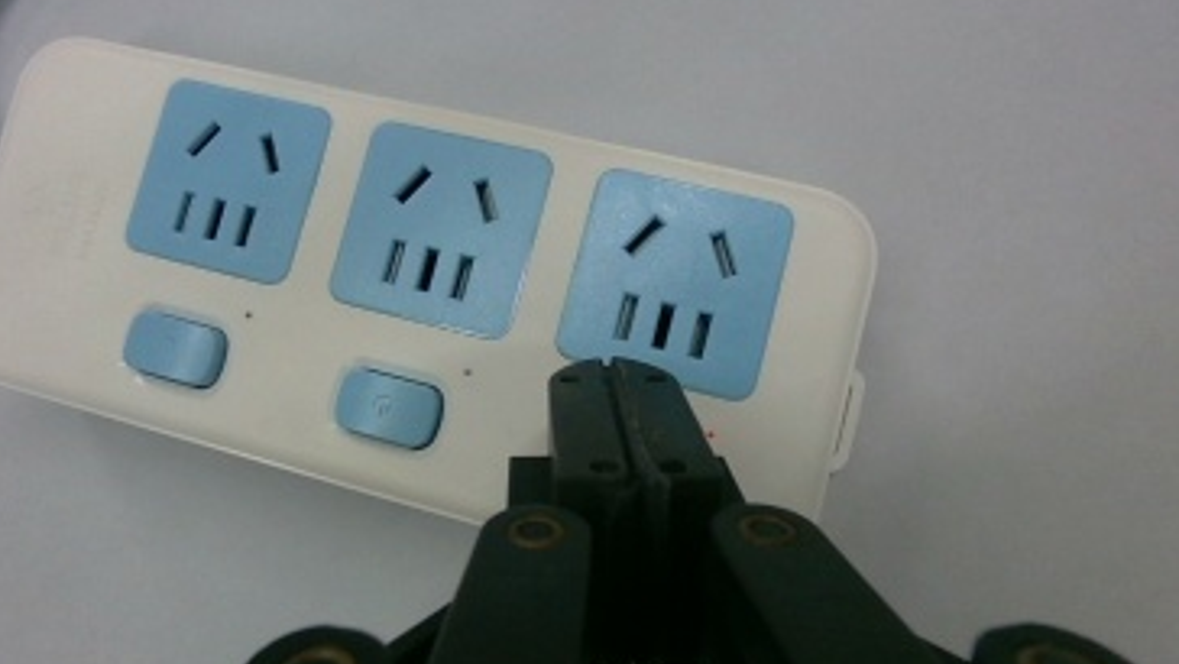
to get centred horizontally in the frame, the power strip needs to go right.
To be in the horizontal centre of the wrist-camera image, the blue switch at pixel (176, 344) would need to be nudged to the right.
